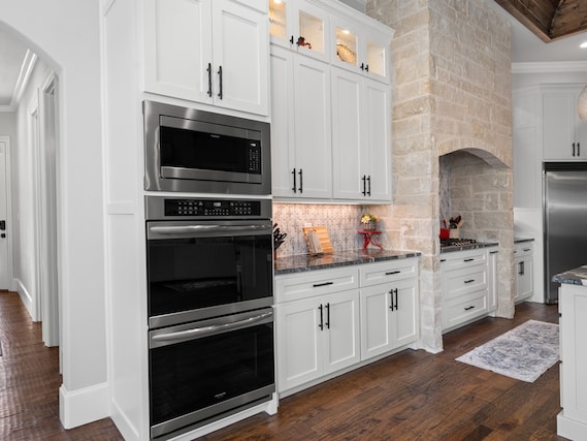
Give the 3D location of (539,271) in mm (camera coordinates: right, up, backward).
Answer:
(3304, -680, -5397)

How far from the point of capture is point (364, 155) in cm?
362

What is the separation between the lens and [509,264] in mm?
4530

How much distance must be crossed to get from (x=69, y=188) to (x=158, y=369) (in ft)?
4.10

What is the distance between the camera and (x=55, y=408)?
2739mm

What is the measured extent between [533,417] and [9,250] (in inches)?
302

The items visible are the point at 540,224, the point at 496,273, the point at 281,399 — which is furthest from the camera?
the point at 540,224

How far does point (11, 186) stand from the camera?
22.5 ft

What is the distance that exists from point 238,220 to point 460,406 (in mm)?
1841

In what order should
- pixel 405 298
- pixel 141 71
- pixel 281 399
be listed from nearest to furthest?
pixel 141 71 → pixel 281 399 → pixel 405 298

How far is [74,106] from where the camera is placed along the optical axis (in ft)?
8.40

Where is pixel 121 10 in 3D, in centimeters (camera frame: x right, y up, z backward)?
(-96, 117, -233)

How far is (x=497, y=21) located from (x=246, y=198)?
3.79m

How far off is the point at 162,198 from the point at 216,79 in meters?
0.77

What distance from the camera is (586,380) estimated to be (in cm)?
211

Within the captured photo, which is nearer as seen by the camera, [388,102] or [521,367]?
[521,367]

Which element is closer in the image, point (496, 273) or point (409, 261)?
point (409, 261)

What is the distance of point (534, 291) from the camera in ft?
17.8

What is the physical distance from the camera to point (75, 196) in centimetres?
257

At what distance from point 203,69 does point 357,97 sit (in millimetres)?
1653

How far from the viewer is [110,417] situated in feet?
8.56

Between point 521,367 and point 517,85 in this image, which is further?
point 517,85

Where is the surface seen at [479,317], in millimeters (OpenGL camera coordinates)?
(2017, -1053, -4375)
